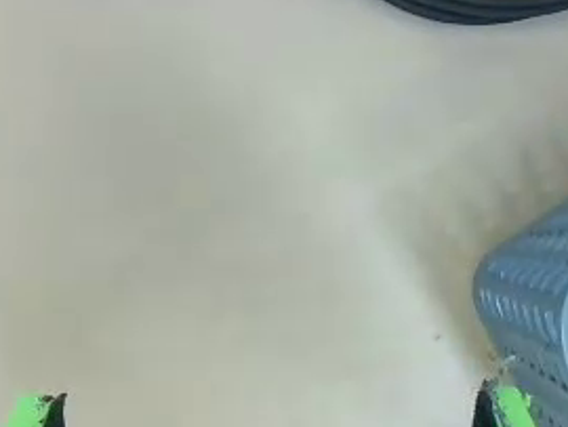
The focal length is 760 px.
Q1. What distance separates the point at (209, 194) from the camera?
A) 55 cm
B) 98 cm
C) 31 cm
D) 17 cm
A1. C

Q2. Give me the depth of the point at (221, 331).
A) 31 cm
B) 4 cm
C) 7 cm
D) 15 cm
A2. A

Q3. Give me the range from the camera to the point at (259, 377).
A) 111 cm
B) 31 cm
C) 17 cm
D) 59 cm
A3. B

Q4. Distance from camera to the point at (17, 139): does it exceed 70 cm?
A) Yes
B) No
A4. B

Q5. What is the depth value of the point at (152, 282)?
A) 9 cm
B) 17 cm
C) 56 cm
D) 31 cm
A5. D

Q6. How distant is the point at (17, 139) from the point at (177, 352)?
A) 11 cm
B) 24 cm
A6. A

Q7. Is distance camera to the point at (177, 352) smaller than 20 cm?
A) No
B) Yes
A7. A

